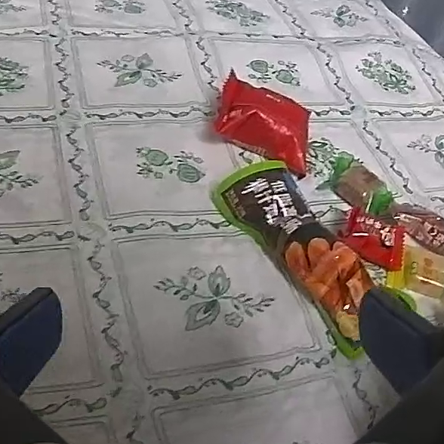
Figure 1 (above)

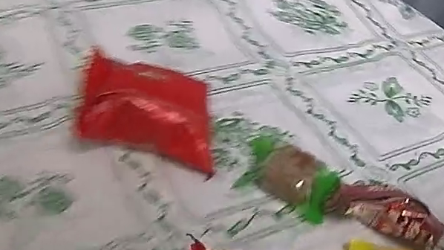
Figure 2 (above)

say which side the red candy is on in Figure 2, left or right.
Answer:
left
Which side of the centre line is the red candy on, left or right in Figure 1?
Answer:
right
